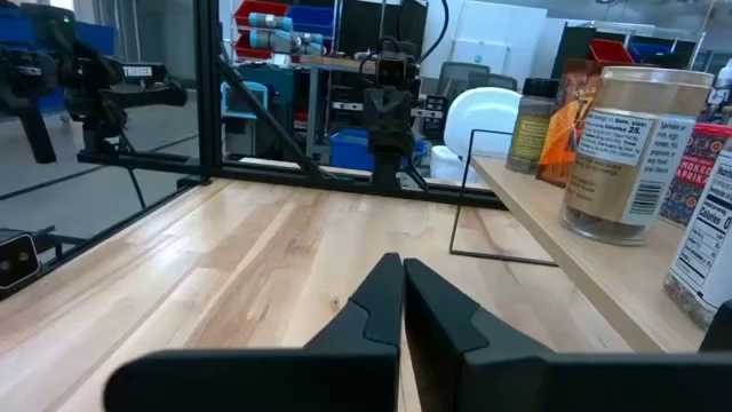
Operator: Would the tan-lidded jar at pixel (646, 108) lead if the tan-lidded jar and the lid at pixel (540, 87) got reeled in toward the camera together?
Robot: Yes
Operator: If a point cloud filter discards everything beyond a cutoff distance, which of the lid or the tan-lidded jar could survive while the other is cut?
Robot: The tan-lidded jar
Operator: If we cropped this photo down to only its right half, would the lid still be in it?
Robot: Yes
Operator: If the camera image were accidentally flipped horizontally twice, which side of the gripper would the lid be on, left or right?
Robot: Right
